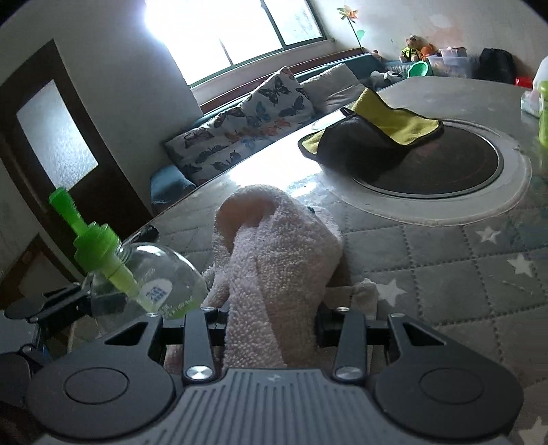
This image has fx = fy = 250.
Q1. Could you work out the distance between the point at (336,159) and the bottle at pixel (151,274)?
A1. about 0.30 metres

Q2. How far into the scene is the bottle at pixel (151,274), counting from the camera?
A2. about 0.13 metres

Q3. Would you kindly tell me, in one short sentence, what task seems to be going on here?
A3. The gripper seems to be picking up or moving a soft, crumpled cloth, perhaps to wipe something.

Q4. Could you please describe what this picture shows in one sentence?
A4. A black gripper holds a crumpled, pale pinkish cloth over a grey covered table, with a clear container with a bright green top to the left and a sofa by a window in the background.

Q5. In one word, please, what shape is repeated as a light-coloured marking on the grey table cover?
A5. Stars

